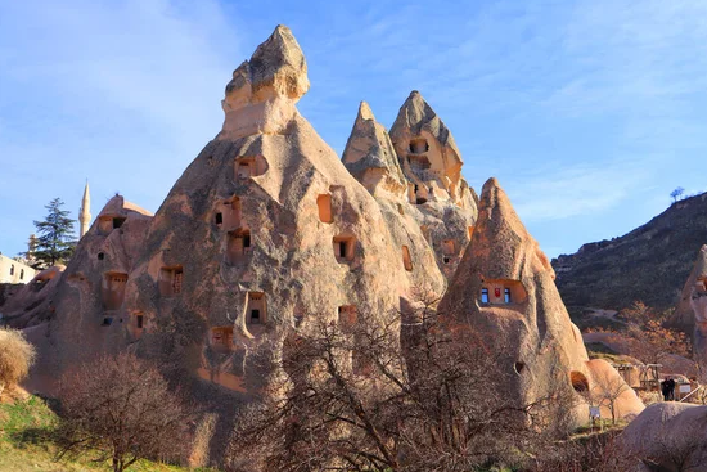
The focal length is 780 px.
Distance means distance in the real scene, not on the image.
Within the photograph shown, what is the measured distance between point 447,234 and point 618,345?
13550mm

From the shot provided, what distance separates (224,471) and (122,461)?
15.9 feet

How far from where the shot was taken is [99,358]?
31453 millimetres

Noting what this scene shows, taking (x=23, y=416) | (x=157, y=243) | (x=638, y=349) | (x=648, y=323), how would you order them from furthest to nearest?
(x=648, y=323), (x=638, y=349), (x=157, y=243), (x=23, y=416)

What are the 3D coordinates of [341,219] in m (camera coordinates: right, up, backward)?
(-0.52, 0.72, -33.35)

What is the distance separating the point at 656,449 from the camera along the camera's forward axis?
1725 centimetres

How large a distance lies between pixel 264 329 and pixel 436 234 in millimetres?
18644

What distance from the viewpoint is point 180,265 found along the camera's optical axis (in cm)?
3274

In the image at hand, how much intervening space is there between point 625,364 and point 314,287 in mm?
15282

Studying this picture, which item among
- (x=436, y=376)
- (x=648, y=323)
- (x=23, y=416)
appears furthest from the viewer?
(x=648, y=323)

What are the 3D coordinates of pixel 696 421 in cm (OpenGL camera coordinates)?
(765, -413, -1735)

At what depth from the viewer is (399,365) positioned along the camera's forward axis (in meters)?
15.2

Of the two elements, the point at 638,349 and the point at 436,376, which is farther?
the point at 638,349

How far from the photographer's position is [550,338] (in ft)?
92.7

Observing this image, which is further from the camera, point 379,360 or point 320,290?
point 320,290

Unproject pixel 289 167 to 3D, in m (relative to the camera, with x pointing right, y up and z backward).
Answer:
(-2.75, 2.94, -33.66)

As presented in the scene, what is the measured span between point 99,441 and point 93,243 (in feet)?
43.5

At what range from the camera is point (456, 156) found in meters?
51.9

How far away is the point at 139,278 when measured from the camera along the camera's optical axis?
108 feet

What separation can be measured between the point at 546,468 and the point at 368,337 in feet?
13.0

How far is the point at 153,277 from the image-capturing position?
32.7 m

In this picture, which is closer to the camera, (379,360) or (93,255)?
(379,360)

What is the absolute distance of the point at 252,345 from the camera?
29414mm
